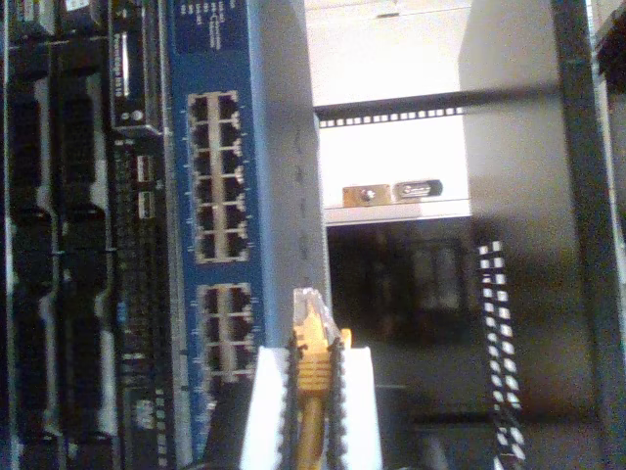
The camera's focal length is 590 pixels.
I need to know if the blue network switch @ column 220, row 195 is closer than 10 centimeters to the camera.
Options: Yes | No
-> No
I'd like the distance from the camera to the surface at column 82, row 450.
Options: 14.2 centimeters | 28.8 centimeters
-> 28.8 centimeters
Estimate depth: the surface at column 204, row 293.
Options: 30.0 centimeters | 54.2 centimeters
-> 30.0 centimeters
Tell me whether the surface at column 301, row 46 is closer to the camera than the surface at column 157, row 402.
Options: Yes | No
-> No
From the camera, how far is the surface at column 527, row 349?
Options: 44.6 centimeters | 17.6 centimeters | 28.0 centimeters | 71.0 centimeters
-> 44.6 centimeters
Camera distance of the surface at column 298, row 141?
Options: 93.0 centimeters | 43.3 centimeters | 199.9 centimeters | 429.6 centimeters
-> 43.3 centimeters
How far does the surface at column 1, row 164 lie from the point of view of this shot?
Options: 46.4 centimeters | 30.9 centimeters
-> 30.9 centimeters
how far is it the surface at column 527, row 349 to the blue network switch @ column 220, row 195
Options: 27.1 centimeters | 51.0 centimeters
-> 27.1 centimeters
